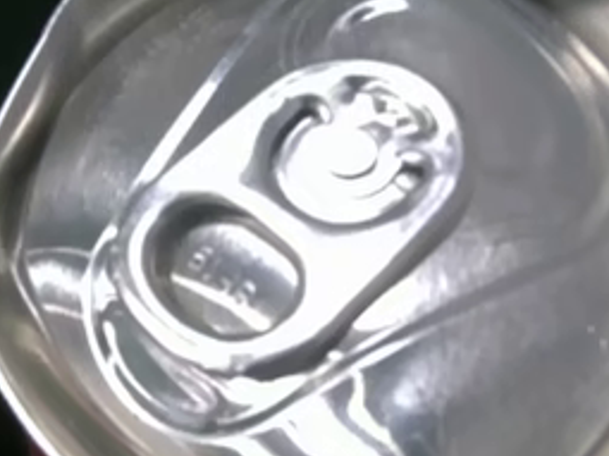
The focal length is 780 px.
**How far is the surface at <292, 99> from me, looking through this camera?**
About 97 millimetres from the camera.

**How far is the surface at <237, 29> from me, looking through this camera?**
About 104 millimetres from the camera.

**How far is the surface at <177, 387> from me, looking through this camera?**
About 83 millimetres from the camera.

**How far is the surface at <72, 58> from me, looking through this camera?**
About 102 millimetres from the camera.

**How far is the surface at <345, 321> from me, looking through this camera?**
About 85 millimetres from the camera.

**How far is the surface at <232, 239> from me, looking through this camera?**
About 91 millimetres from the camera.

